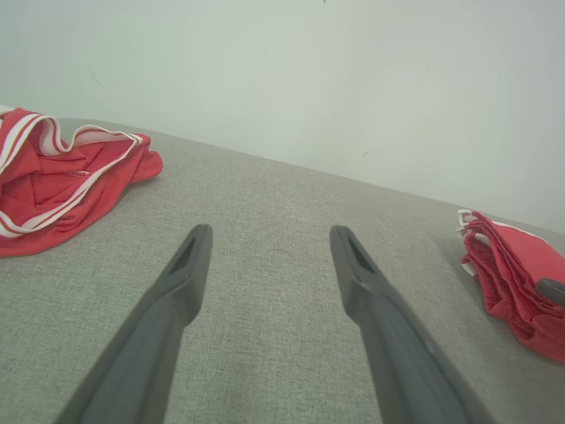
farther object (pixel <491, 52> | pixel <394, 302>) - Pixel <491, 52>
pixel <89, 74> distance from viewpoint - 55.7 cm
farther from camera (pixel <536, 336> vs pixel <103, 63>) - Pixel <103, 63>
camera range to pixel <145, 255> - 22.3 cm
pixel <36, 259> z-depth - 19.4 cm
